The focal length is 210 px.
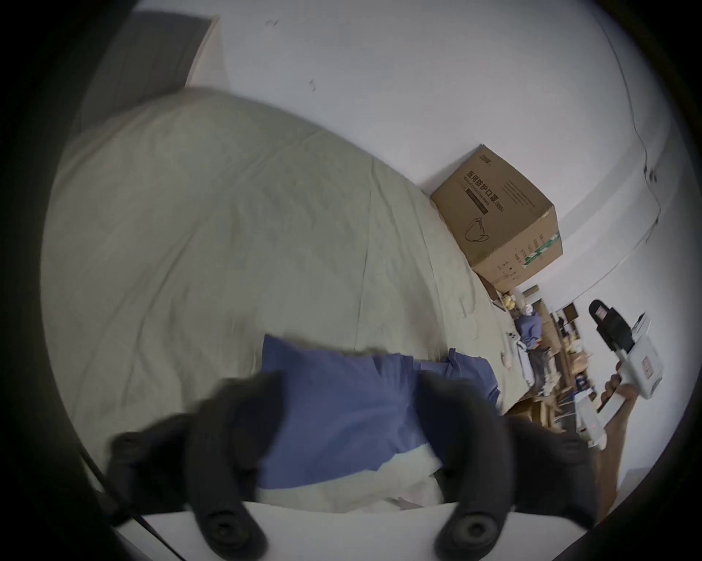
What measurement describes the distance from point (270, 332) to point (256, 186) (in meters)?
0.26

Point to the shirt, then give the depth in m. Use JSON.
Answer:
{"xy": [341, 416], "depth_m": 0.181}

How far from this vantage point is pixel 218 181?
0.886 ft

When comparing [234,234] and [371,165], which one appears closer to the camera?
[234,234]

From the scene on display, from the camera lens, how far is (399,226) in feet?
1.83

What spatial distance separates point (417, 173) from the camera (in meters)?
1.07

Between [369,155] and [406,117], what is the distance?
0.29 metres

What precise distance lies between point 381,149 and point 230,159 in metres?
0.87

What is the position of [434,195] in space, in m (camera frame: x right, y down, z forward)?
(0.519, -0.539, 1.166)

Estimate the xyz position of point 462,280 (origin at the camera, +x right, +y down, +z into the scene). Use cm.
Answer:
(38.7, -0.2, 65.8)

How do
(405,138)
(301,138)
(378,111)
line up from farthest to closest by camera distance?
(405,138) → (378,111) → (301,138)

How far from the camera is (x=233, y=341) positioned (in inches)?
6.93

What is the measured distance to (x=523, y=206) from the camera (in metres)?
0.67

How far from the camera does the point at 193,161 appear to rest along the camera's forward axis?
0.839 feet

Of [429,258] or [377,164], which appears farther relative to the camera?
[377,164]

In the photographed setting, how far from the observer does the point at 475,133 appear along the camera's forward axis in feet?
2.74

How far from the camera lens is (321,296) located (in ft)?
0.90

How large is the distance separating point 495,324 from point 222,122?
3.707 feet
